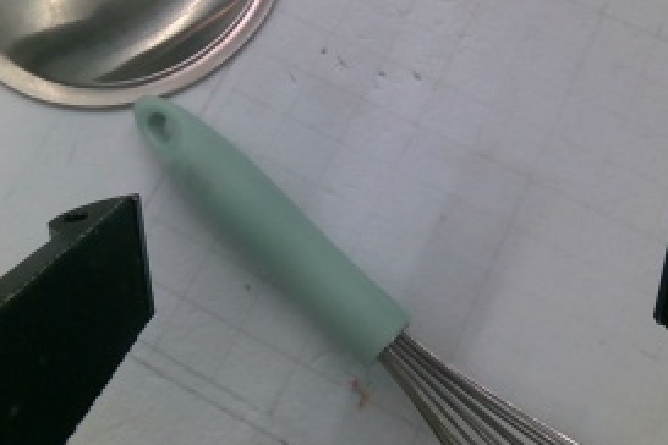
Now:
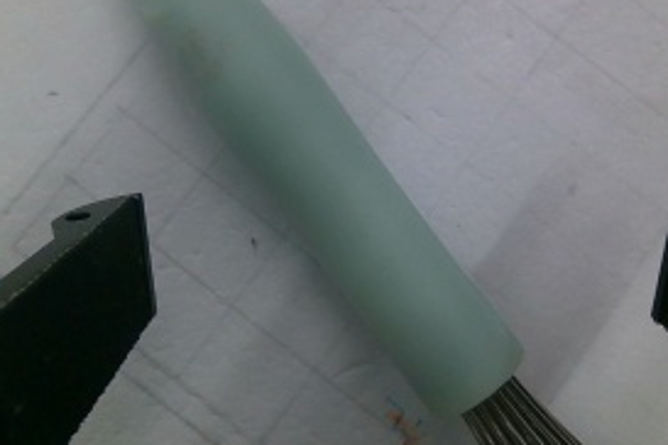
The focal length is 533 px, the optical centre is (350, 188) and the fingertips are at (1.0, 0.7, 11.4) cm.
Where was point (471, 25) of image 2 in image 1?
[361, 128]
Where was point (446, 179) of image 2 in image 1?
[362, 226]
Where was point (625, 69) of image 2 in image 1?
[464, 136]
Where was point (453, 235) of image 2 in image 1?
[371, 260]
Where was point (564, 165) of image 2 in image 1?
[436, 204]
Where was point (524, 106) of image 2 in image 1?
[404, 171]
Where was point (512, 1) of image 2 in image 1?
[385, 107]
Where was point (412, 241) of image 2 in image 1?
[336, 265]
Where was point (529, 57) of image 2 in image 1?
[402, 140]
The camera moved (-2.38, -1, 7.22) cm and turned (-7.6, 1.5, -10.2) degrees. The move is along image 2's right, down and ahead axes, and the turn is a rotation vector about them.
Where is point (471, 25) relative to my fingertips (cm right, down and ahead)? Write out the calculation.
Same point in image 1: (361, 128)
Lens distortion: small
Corrected for the turn = (361, 128) rotated by (7.6, -1.5, 10.2) degrees = (364, 57)
Parallax in x = 364 − 471 = -107 px
Pixels from centre = 364 − 350 = 14 px
Depth = (focal length × move right − pixels from centre × move ahead) ÷ parallax = (533 × (-2.38) − 14 × 7.22) ÷ (-107) = (-1268.54 − 101.08) ÷ (-107) = -1369.62 ÷ (-107) = 12.8 cm
Right of the camera = (x − centre x) × depth ÷ focal length = (471 − 350) × 12.8 ÷ 533 = 2.9 cm
Down from the camera = (y − centre y) × depth ÷ focal length = (25 − 188) × 12.8 ÷ 533 = -3.9 cm
Offset = (right, down, depth) − fingertips = (2.9, -3.9, 12.8) − (1.0, 0.7, 11.4) = (1.9, -4.6, 1.4) cm
Between the fingers? no
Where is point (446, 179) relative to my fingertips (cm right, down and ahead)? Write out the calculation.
Same point in image 1: (362, 226)
Lens distortion: small
Corrected for the turn = (362, 226) rotated by (7.6, -1.5, 10.2) degrees = (347, 156)
Parallax in x = 347 − 446 = -99 px
Pixels from centre = 347 − 350 = -3 px
Depth = (focal length × move right − pixels from centre × move ahead) ÷ parallax = (533 × (-2.38) − (-3) × 7.22) ÷ (-99) = (-1268.54 − (-21.66)) ÷ (-99) = -1246.88 ÷ (-99) = 12.6 cm
Right of the camera = (x − centre x) × depth ÷ focal length = (446 − 350) × 12.6 ÷ 533 = 2.3 cm
Down from the camera = (y − centre y) × depth ÷ focal length = (179 − 188) × 12.6 ÷ 533 = -0.2 cm
Offset = (right, down, depth) − fingertips = (2.3, -0.2, 12.6) − (1.0, 0.7, 11.4) = (1.3, -0.9, 1.2) cm
Between the fingers? maybe
